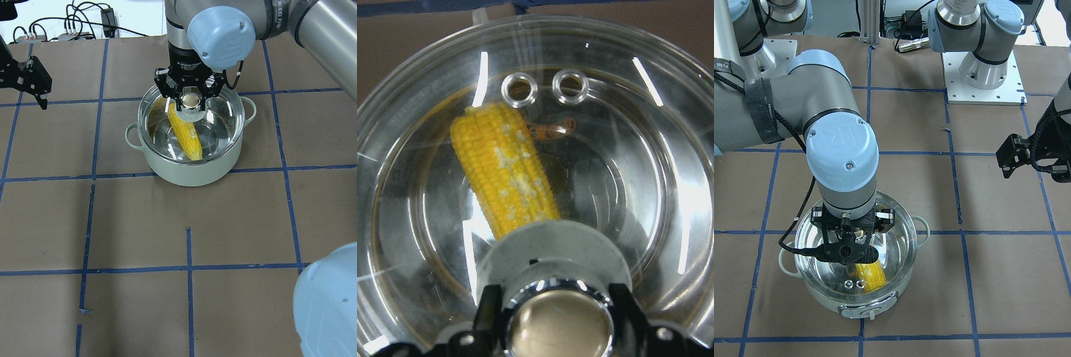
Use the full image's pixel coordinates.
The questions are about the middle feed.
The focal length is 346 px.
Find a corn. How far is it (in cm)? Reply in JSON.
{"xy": [505, 171], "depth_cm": 22.1}
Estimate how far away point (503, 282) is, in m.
0.146
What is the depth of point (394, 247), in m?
0.223
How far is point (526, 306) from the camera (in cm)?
12.6
